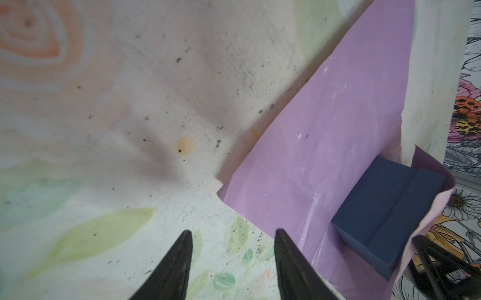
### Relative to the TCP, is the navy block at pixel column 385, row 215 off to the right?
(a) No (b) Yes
(b)

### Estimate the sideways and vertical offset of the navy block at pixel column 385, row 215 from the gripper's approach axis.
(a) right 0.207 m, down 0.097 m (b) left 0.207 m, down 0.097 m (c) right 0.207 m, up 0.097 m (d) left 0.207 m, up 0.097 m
(a)

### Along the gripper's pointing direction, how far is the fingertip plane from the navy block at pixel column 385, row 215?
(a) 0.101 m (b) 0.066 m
(a)

